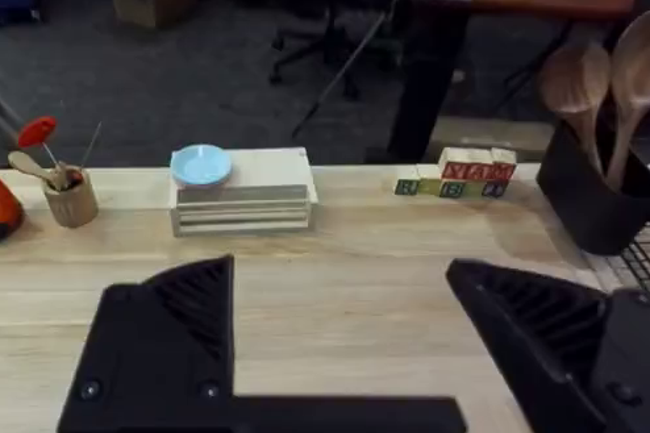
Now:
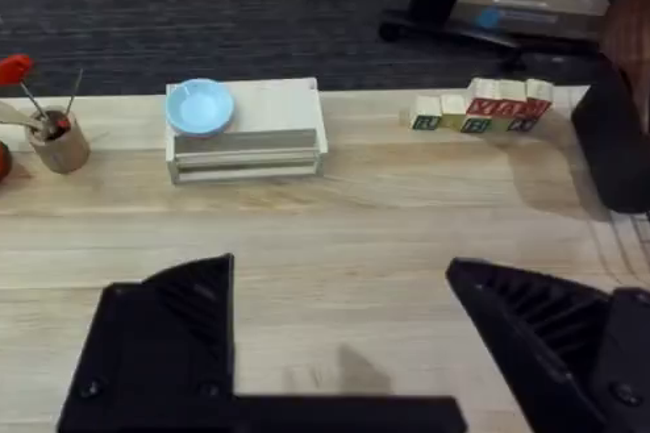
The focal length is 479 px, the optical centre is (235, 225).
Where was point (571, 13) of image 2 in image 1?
[534, 149]
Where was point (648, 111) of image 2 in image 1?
[597, 157]
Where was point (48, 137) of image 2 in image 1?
[62, 189]
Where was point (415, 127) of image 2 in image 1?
[397, 191]
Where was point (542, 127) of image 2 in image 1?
[513, 192]
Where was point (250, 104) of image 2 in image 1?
[247, 165]
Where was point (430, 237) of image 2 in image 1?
[421, 281]
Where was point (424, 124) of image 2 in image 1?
[405, 189]
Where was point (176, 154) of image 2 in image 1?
[179, 204]
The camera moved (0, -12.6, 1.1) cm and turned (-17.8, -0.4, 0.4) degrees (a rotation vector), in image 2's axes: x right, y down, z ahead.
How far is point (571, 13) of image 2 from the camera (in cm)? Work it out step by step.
In image 1: (534, 149)
Lens distortion: small
Without the rotation = (534, 149) rotated by (17.8, 0.4, -0.4) degrees = (570, -20)
Parallax in y = -20 - 13 = -33 px
Pixels from centre = -20 - 225 = -245 px
Depth = (focal length * move down - pixels from centre * move ahead) / parallax = (479 * (-12.6) - (-245) * 1.1) / (-33) = (-6035.4 - (-269.5)) / (-33) = -5765.9 / (-33) = 174.7 cm
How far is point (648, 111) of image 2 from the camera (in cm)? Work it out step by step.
In image 1: (597, 157)
Lens distortion: small
Without the rotation = (597, 157) rotated by (17.8, 0.4, -0.4) degrees = (638, -11)
Parallax in y = -11 - 111 = -122 px
Pixels from centre = -11 - 225 = -236 px
Depth = (focal length * move down - pixels from centre * move ahead) / parallax = (479 * (-12.6) - (-236) * 1.1) / (-122) = (-6035.4 - (-259.6)) / (-122) = -5775.8 / (-122) = 47.3 cm
